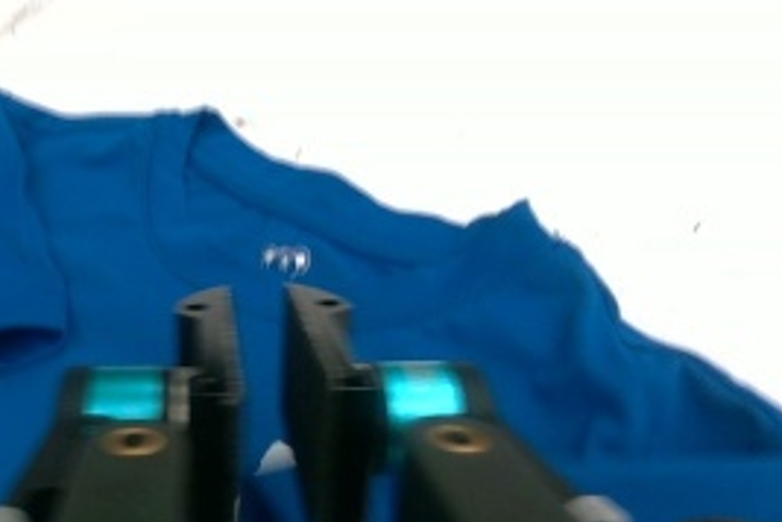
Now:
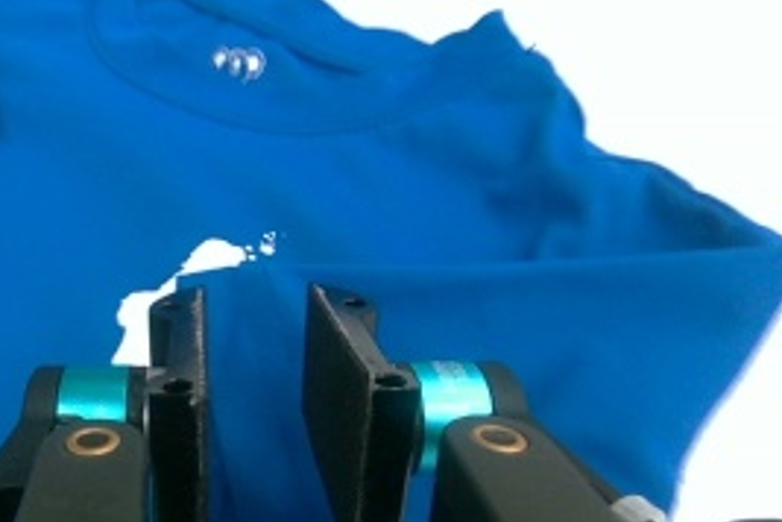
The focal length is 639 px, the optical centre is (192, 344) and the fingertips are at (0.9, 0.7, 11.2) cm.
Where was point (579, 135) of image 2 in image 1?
[612, 323]
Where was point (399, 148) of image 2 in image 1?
[444, 340]
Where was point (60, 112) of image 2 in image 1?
[129, 317]
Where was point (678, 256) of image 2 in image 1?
[720, 459]
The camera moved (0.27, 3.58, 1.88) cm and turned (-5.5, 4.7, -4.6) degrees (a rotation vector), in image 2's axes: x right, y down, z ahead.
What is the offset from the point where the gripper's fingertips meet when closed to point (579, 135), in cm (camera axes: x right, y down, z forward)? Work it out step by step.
Match in image 1: (612, 323)
Lens distortion: small
Without the rotation = (612, 323) rotated by (5.5, -4.7, 4.6) degrees = (545, 294)
Shift in y = 294 - 135 = 159 px
Pixels from centre = 294 - 344 = -50 px
Depth = (focal length * move down - pixels from centre * move ahead) / shift = (639 * 3.58 - (-50) * 1.88) / 159 = (2287.62 - (-94)) / 159 = 2381.62 / 159 = 15.0 cm
Right of the camera = (x - centre x) * depth / focal length = (579 - 192) * 15.0 / 639 = 9.1 cm
Down from the camera = (y - centre y) * depth / focal length = (135 - 344) * 15.0 / 639 = -4.9 cm
Offset = (right, down, depth) - fingertips = (9.1, -4.9, 15.0) - (0.9, 0.7, 11.2) = (8.2, -5.6, 3.8) cm
Between the fingers? no
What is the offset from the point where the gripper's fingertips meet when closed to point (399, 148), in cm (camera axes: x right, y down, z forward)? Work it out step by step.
Match in image 1: (444, 340)
Lens distortion: small
Without the rotation = (444, 340) rotated by (5.5, -4.7, 4.6) degrees = (388, 297)
Shift in y = 297 - 148 = 149 px
Pixels from centre = 297 - 344 = -47 px
Depth = (focal length * move down - pixels from centre * move ahead) / shift = (639 * 3.58 - (-47) * 1.88) / 149 = (2287.62 - (-88.36)) / 149 = 2375.98 / 149 = 15.9 cm
Right of the camera = (x - centre x) * depth / focal length = (399 - 192) * 15.9 / 639 = 5.2 cm
Down from the camera = (y - centre y) * depth / focal length = (148 - 344) * 15.9 / 639 = -4.9 cm
Offset = (right, down, depth) - fingertips = (5.2, -4.9, 15.9) - (0.9, 0.7, 11.2) = (4.3, -5.6, 4.7) cm
Between the fingers? no
